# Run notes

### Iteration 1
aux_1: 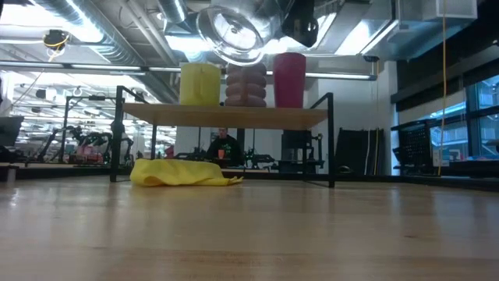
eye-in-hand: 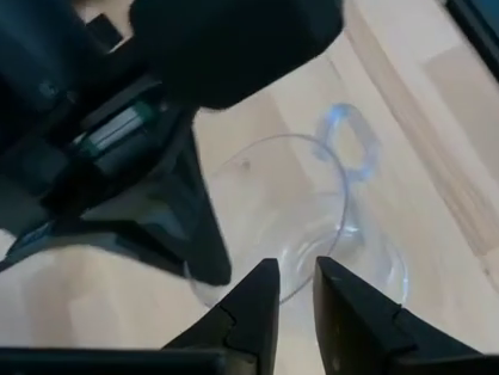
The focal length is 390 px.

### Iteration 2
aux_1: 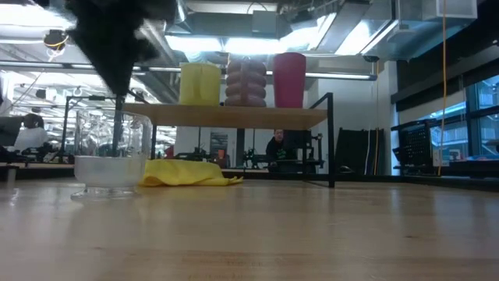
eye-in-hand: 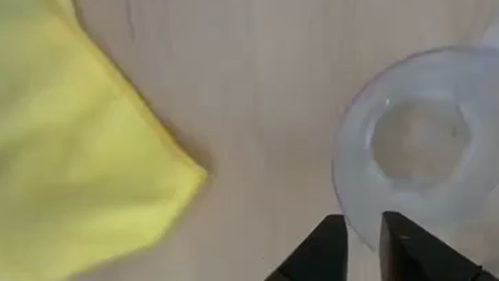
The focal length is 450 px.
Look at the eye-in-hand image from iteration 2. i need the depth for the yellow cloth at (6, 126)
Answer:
approx. 21.8 cm
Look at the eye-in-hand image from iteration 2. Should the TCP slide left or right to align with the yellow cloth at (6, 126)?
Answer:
left
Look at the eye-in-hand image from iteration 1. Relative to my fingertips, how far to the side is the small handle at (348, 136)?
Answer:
right by 7.2 cm
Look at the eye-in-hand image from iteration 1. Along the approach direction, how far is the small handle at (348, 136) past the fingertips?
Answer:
approx. 27.3 cm
